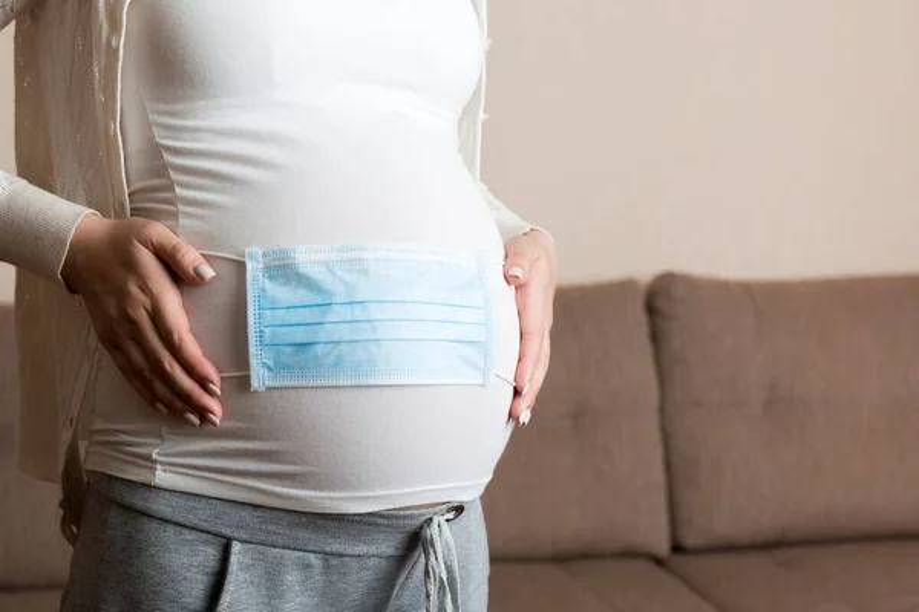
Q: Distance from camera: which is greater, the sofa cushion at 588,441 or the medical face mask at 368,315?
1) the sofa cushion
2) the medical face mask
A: 1) the sofa cushion
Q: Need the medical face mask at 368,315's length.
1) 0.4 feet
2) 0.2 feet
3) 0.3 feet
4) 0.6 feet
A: 4) 0.6 feet
